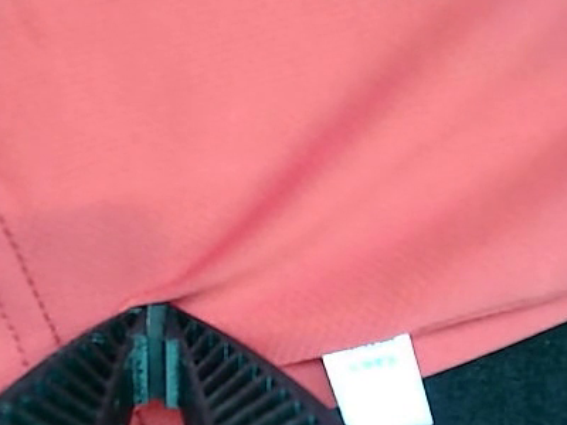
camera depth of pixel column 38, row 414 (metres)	0.091
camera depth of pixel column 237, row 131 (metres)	0.126
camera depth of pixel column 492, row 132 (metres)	0.142
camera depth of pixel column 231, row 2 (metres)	0.123
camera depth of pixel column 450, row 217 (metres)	0.142
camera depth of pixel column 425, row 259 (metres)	0.142
